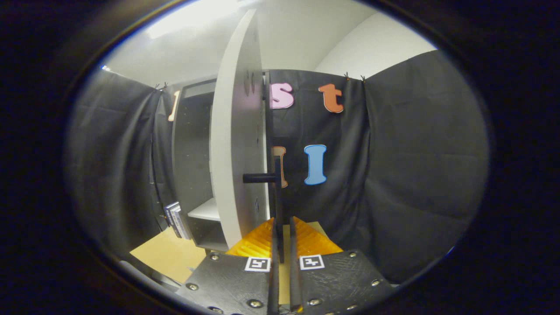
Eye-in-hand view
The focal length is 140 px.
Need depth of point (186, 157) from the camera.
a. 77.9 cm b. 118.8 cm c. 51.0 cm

c. 51.0 cm

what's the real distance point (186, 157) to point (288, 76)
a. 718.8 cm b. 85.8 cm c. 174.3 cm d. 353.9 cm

b. 85.8 cm

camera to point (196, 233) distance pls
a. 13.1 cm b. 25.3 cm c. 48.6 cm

c. 48.6 cm

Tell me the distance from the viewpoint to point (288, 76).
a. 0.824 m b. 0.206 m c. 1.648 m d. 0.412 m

a. 0.824 m

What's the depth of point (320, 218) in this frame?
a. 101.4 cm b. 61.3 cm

a. 101.4 cm

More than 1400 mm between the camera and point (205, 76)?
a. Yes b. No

b. No

